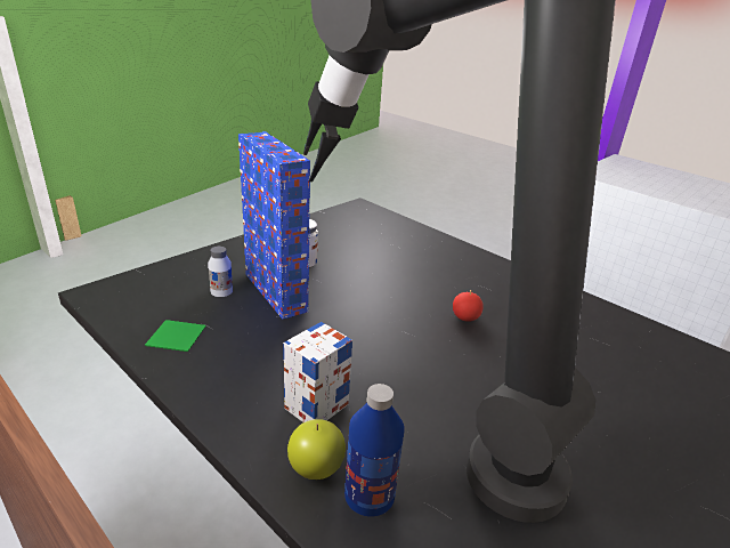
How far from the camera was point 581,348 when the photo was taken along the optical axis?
992 millimetres

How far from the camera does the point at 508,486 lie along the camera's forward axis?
661 mm

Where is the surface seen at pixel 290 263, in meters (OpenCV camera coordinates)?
(-0.139, -0.020, 0.962)

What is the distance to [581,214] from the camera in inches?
20.36

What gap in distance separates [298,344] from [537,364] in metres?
0.33

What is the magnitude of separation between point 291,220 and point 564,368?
1.742ft

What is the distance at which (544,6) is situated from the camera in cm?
45.7

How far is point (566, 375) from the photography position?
59.1cm

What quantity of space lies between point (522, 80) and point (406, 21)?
0.17 metres

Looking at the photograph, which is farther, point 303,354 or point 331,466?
point 303,354

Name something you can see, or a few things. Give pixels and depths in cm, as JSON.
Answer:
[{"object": "bottle", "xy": [373, 453], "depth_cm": 59.7}, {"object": "box", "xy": [276, 220], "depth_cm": 92.7}]

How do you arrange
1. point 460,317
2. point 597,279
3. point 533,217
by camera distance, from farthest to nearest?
point 597,279 > point 460,317 > point 533,217

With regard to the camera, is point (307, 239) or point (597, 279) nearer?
point (307, 239)

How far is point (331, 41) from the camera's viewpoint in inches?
24.76

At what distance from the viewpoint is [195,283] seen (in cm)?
110.7

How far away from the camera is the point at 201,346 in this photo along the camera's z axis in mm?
925

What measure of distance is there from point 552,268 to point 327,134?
1.231 feet

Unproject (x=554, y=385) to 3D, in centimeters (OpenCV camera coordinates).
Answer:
(21.9, 12.8, 59.1)
